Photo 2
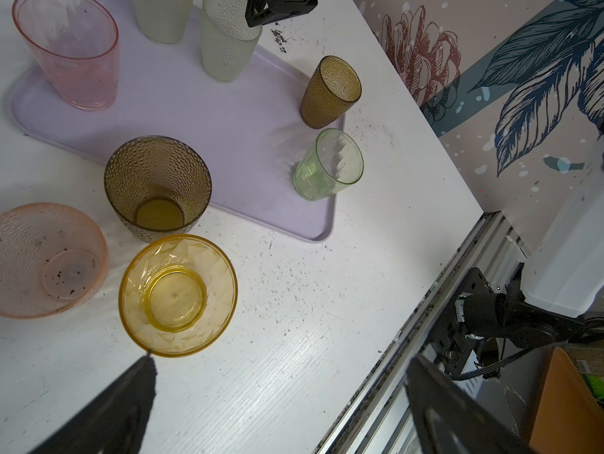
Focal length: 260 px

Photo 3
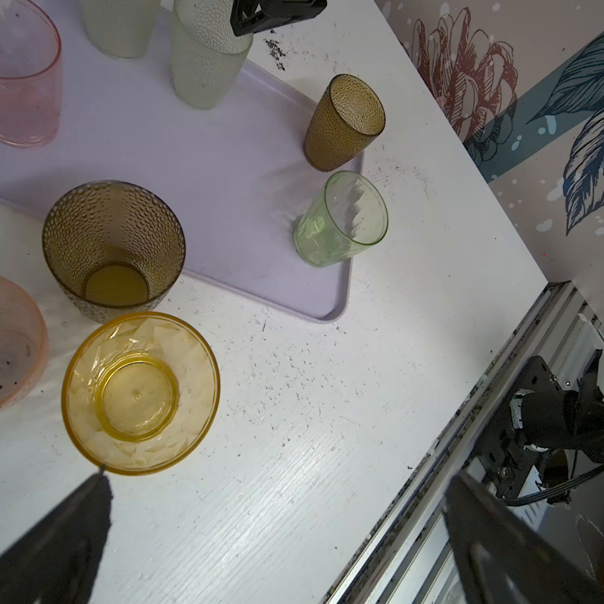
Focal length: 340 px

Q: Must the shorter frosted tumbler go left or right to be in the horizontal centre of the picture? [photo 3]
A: right
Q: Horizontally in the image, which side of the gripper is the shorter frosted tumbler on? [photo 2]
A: left
